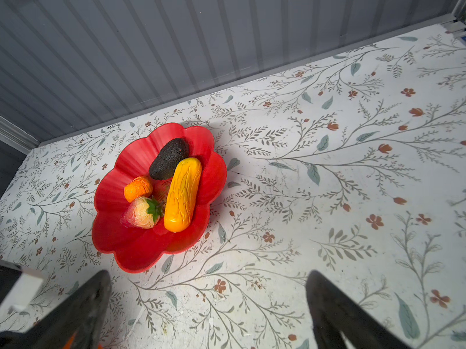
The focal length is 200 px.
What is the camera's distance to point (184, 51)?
0.43m

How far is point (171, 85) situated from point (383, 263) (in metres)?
0.52

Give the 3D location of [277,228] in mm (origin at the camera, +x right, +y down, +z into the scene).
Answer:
(59, 71, 287)

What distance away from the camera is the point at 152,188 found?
354 mm

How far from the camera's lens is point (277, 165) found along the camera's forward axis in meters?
0.33

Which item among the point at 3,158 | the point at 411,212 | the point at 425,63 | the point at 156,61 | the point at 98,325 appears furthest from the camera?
the point at 3,158

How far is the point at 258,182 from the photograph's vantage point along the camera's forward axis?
1.074 ft

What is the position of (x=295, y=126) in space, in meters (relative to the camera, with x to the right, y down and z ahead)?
(0.107, -0.079, 0.362)

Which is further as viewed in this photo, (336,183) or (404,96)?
(404,96)

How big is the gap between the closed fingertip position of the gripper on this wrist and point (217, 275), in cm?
19.9

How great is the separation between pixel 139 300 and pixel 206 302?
0.11 m

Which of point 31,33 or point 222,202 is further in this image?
point 31,33

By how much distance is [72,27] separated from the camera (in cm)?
37.1

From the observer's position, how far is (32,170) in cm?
53.3

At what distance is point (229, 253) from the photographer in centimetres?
28.6

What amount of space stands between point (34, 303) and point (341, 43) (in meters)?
0.78

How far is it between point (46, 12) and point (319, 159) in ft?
1.91

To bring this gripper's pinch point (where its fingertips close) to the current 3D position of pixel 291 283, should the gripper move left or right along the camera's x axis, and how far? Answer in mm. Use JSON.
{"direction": "right", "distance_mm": 83}

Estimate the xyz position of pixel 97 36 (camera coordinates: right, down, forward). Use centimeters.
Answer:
(-29.7, -28.4, 39.0)

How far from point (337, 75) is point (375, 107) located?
3.82 inches

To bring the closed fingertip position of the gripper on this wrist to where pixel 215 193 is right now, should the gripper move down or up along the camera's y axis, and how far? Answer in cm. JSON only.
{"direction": "up", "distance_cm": 2.2}

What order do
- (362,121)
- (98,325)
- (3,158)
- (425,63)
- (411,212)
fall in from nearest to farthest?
(98,325) < (411,212) < (362,121) < (425,63) < (3,158)

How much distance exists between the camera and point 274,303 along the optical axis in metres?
0.25

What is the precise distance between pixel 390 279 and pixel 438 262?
0.159 feet

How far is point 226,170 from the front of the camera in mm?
291

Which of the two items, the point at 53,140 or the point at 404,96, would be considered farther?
the point at 53,140

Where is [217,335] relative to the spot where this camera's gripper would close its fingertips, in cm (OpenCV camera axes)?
(-0.7, 13.6, 14.8)
